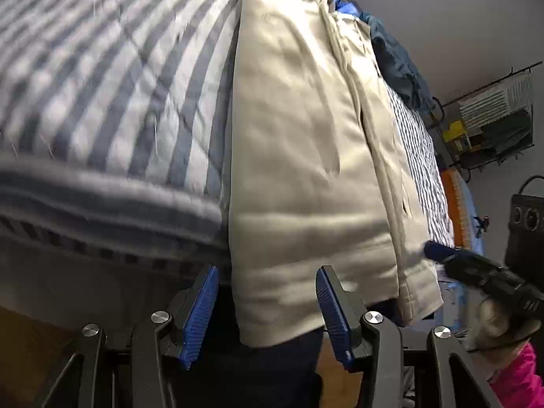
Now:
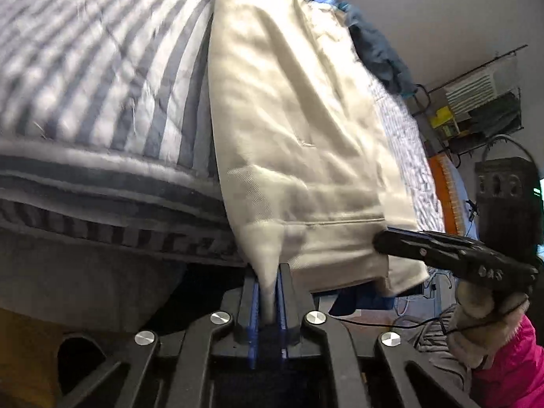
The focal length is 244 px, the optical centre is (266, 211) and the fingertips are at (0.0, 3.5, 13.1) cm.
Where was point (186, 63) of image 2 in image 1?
[213, 74]
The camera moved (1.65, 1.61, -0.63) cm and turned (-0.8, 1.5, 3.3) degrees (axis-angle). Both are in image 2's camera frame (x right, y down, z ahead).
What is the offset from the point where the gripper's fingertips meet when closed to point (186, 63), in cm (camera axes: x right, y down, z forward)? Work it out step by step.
In image 1: (213, 74)
Lens distortion: too large to triangulate
Estimated depth: about 14.0 cm
Right of the camera: about -5.5 cm
Down from the camera: about -10.3 cm
From the fingertips = (right, down, depth) - fingertips = (-5.5, -10.3, 14.0) - (0.0, 3.5, 13.1) = (-5.5, -13.8, 0.9) cm
Between the fingers? no
